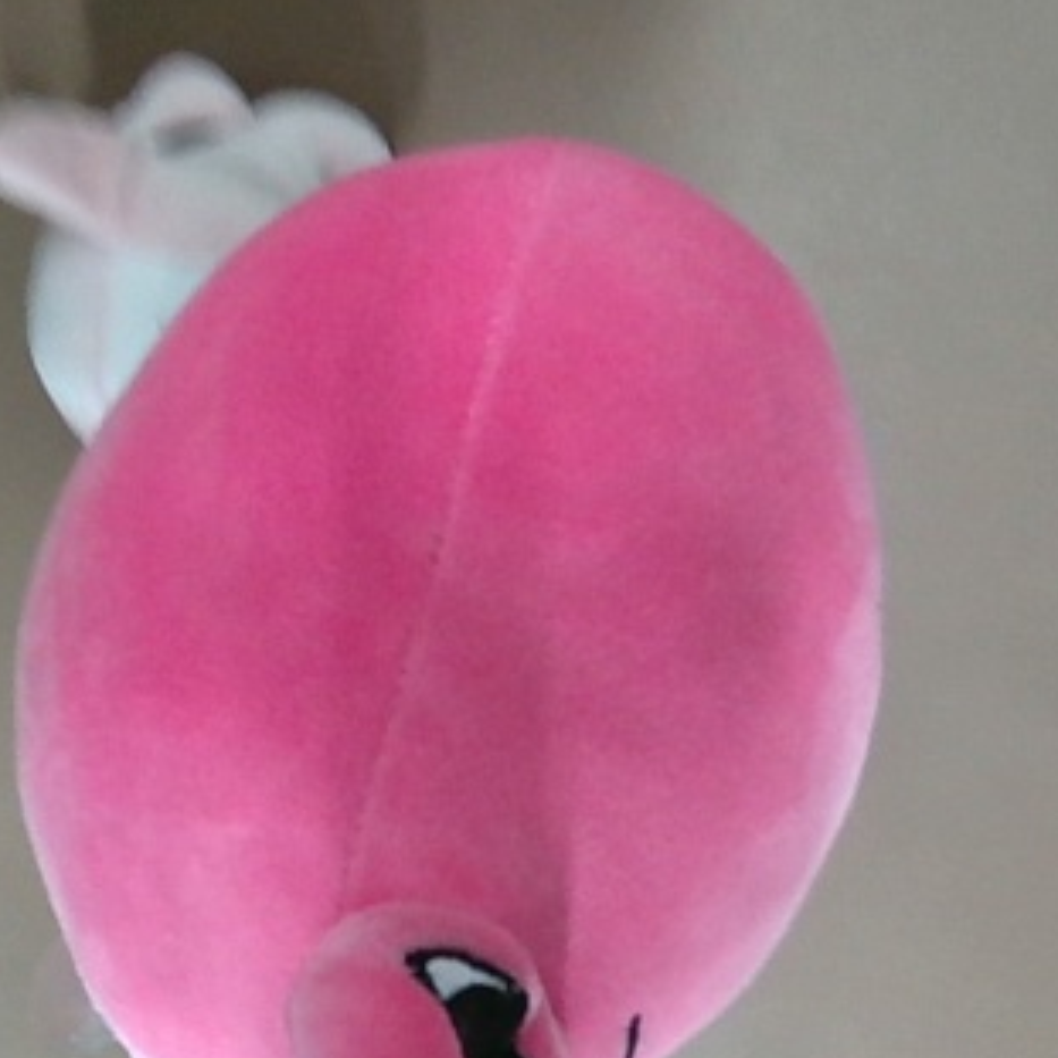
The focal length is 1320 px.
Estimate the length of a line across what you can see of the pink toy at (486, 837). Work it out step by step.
Actual span: about 12.2 cm
Opposite edges: (41, 559), (733, 991)
Apparent span = sqrt((733 - 41)^2 + (991 - 559)^2) = 816 px
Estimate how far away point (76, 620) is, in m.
0.188
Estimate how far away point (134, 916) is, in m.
0.180
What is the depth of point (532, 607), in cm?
17.3
